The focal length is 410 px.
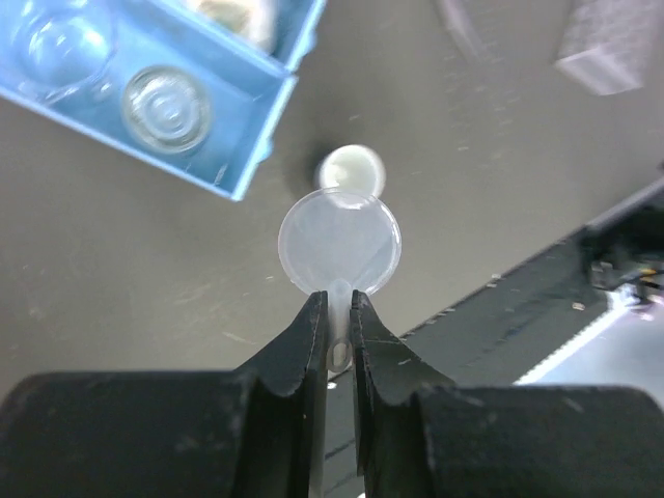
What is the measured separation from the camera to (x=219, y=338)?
0.30m

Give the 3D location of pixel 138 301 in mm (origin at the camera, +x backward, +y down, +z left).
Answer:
(-274, 35, 135)

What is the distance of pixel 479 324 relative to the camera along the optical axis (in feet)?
1.31

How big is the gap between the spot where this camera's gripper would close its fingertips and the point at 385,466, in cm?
10.4

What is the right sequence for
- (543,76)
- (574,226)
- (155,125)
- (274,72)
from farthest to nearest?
(574,226), (543,76), (274,72), (155,125)

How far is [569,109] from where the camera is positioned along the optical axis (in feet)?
1.38

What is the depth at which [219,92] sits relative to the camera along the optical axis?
0.901 ft

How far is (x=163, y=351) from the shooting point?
0.932ft

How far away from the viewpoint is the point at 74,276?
10.10 inches

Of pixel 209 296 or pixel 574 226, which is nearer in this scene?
pixel 209 296

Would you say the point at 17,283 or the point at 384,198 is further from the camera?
the point at 384,198

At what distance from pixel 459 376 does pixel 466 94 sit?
0.27 meters

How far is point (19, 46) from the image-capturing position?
0.23 m

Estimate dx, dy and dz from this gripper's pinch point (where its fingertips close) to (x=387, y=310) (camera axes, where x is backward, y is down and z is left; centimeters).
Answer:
(-20.7, 3.4, -4.3)

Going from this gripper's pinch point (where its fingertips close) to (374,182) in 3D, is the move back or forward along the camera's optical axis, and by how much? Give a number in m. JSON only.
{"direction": "forward", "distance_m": 0.147}

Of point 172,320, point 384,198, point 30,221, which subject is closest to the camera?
point 30,221

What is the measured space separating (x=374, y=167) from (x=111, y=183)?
17.6 cm

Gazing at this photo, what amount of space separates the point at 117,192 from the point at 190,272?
7.0cm

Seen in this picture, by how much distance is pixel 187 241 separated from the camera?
11.10 inches

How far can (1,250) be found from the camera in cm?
24.0

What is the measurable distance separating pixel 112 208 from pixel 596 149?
1.564ft

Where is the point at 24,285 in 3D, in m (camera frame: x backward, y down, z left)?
(-0.246, 0.022, 0.192)

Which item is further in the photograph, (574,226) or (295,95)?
(574,226)

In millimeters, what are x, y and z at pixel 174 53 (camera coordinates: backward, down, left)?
(-255, -125, 103)

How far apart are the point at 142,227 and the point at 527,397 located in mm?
279

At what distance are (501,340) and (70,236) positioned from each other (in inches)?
15.27

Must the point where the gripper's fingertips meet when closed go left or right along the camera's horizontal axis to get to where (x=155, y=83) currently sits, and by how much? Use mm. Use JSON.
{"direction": "left", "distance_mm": 84}
